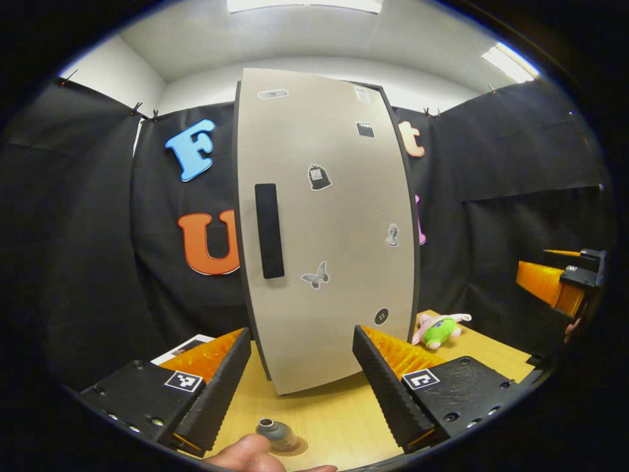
What is the direct line distance between pixel column 203, row 339 and the cabinet near column 333, row 217 in cm? Round it. Answer: Somewhere around 63 centimetres.
What is the direct line distance between pixel column 181, row 309 and the black handle near column 268, row 230 in cm? Round it. Answer: Somewhere around 78 centimetres.
What is the direct line distance between pixel column 287, row 280 and pixel column 175, row 142 in cm? Round it. Answer: Somewhere around 98 centimetres.
What is the direct line distance between pixel column 434, row 170 and pixel column 257, row 170 in cm? Round it. Answer: Somewhere around 109 centimetres.
